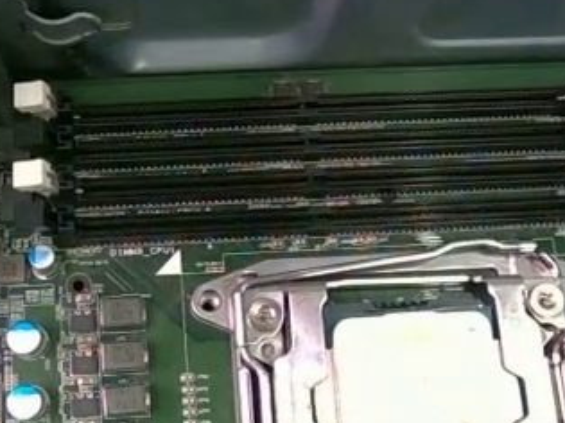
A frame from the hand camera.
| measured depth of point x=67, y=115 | 175 millimeters |
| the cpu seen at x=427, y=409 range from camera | 170 millimeters |
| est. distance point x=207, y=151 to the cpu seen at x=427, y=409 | 83 millimeters |
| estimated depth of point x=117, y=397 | 159 millimeters |
